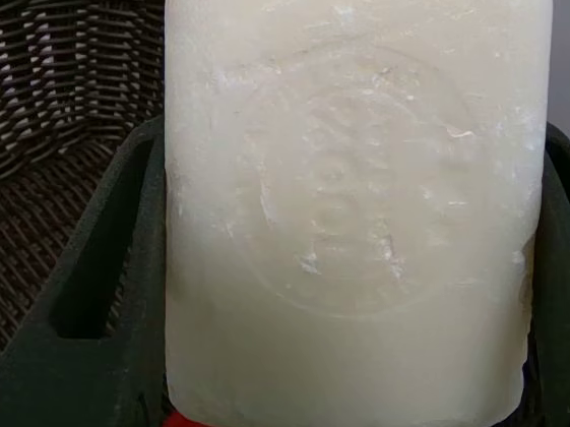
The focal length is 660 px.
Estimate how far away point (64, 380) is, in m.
0.08
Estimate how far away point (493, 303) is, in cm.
10.9
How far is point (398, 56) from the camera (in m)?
0.10
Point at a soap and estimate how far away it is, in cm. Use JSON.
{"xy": [360, 14], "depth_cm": 10.3}
